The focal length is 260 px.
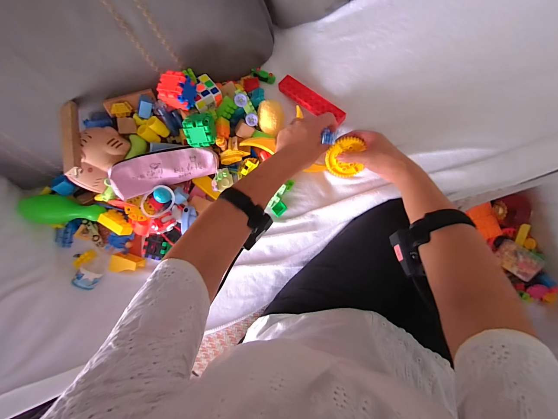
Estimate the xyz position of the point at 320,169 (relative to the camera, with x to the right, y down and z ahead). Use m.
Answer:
(0.089, -0.086, 0.561)

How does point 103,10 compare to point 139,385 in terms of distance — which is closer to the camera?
point 139,385

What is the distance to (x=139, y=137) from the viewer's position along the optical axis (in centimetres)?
49.2

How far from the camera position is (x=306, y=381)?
0.823ft

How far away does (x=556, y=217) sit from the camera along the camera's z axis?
0.69 meters

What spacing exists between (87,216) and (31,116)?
20.8 centimetres

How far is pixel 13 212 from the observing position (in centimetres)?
56.6

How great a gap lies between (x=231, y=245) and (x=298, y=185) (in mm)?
246

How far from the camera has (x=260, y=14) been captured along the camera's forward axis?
51.1 centimetres

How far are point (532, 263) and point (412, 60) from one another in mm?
702

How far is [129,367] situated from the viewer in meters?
0.21

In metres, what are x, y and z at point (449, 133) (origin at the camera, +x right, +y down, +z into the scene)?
(0.319, -0.141, 0.489)

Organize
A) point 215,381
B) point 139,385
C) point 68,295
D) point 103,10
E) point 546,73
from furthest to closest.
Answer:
point 68,295
point 546,73
point 103,10
point 215,381
point 139,385

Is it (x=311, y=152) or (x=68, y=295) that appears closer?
(x=311, y=152)

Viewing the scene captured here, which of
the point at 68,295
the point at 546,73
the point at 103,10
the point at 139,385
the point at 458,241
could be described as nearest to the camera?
the point at 139,385

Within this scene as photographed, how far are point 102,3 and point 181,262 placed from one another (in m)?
0.42

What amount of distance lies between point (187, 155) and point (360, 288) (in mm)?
414

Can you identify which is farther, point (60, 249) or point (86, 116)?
point (60, 249)

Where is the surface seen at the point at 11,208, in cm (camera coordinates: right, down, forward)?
(-58.0, -0.2, 56.7)

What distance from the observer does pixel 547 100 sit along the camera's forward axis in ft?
1.50

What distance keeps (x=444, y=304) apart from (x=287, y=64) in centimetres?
52.6

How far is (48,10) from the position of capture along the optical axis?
383 mm

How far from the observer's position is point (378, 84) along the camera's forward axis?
0.52m
